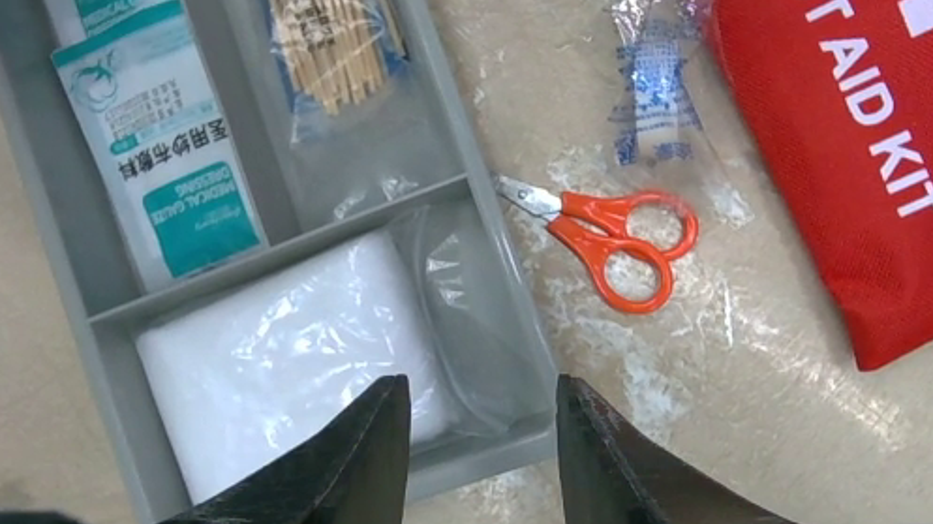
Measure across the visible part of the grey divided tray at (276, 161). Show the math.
Real size ≈ 14.2 cm
Edge pixels: (44, 239), (459, 101)
Size in the image = √((459 − 44)² + (239 − 101)²) = 437 px
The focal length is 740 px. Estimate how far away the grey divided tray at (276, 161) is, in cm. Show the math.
Distance = focal length × real size ÷ size in the image = 740 × 14.2 ÷ 437 = 24.0 cm
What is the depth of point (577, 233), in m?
0.250
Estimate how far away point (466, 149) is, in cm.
22.1
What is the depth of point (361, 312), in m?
0.234
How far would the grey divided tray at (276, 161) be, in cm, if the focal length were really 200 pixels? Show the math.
Distance = focal length × real size ÷ size in the image = 200 × 14.2 ÷ 437 = 6.5 cm
